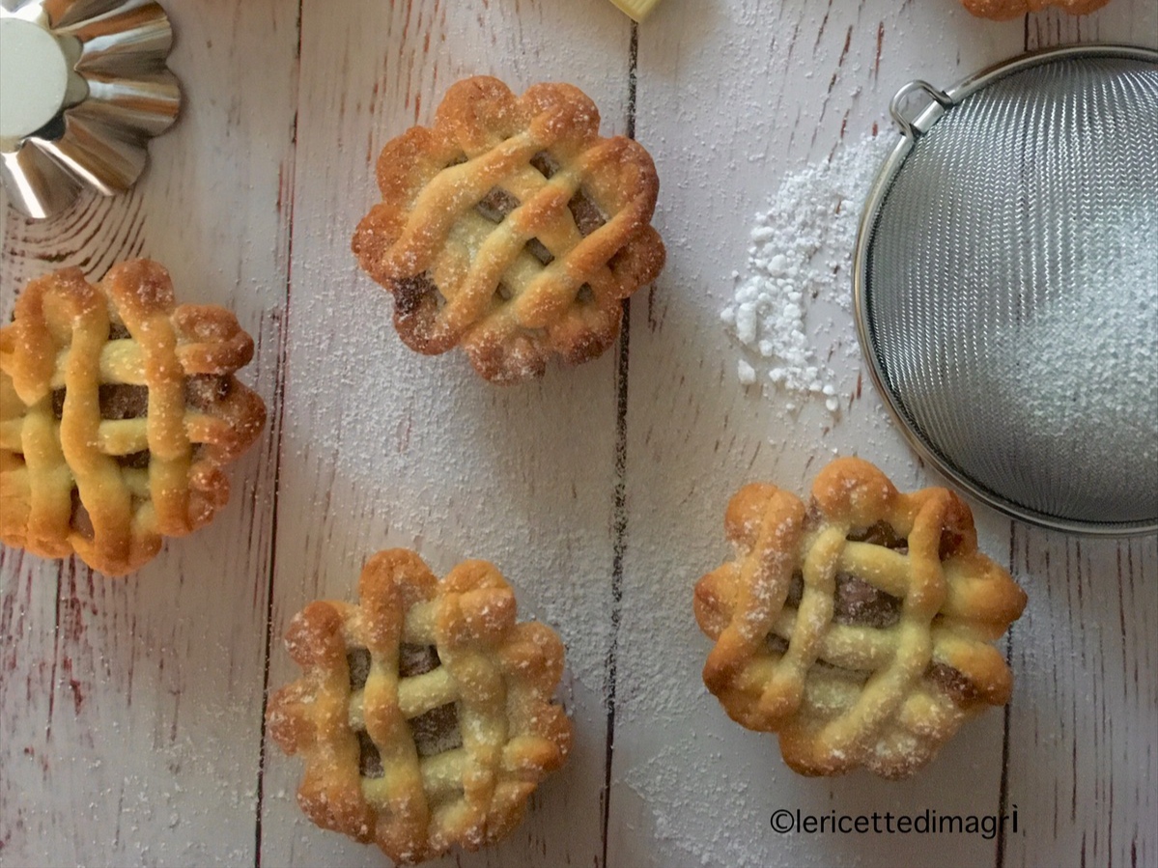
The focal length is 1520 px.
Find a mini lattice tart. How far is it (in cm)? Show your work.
Location: (855, 621)
Endpoints: (725, 565), (1010, 687)
Apparent span = √((1010 - 725)² + (687 - 565)²) = 310 px
Real span ≈ 7.5 cm
Depth = focal length · real span / apparent span = 1520 · 7.5 / 310 = 36.8 cm
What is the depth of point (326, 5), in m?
0.398
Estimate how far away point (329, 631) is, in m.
0.369
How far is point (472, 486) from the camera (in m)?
0.397
